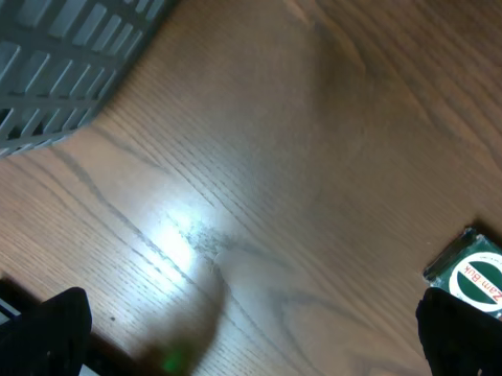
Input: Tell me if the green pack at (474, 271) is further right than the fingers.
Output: Yep.
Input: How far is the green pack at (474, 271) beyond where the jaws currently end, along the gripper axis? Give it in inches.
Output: Something like 6.3 in.
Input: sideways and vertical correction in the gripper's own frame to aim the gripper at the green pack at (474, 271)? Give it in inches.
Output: Shift 7.6 in right and 4.7 in down.
